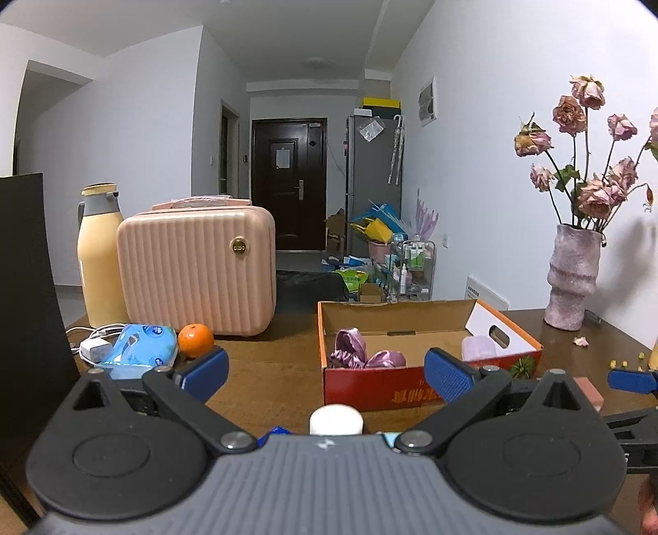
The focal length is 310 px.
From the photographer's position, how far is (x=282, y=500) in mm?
42

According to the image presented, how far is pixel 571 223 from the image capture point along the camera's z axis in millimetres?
764

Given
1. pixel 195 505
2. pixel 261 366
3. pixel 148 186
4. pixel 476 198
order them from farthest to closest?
pixel 148 186, pixel 476 198, pixel 261 366, pixel 195 505

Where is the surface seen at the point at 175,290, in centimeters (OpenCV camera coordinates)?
(-27.8, 2.9, 51.6)

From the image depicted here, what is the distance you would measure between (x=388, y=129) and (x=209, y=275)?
2.877 meters

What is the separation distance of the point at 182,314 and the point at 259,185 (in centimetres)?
446.6

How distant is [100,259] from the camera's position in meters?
0.507

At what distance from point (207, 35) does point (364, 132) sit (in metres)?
1.957

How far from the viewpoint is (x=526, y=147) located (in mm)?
389

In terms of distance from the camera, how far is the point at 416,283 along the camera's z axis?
7.274ft

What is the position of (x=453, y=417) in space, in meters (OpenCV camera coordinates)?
(0.032, 0.036, 0.067)

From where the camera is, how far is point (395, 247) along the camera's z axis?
2.328m

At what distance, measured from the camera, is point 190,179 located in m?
2.478

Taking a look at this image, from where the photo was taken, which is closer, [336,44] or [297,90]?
[336,44]

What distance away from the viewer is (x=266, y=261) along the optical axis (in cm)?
53.1

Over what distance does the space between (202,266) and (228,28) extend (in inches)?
121.35

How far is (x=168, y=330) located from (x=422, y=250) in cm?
187.2

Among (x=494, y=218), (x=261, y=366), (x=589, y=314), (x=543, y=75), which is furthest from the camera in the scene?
(x=494, y=218)

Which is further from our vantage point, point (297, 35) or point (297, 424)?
point (297, 35)

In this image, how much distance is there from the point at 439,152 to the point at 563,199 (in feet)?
4.265

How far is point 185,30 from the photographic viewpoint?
2.035 meters

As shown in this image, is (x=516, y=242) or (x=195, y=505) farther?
(x=516, y=242)

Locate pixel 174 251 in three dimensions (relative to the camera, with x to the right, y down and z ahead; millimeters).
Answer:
(-269, -42, 495)
